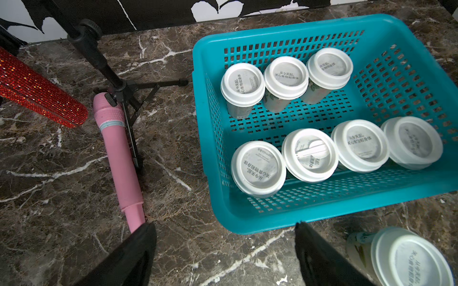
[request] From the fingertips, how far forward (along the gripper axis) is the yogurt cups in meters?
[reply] 0.106
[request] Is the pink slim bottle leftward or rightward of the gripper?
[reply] left
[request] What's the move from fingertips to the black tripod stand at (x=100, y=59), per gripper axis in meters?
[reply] left 0.158 / up 0.080 / forward 0.162
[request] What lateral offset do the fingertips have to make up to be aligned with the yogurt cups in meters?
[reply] right 0.043
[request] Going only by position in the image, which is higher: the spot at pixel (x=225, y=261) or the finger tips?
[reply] the finger tips
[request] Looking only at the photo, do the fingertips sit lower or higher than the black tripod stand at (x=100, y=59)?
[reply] lower
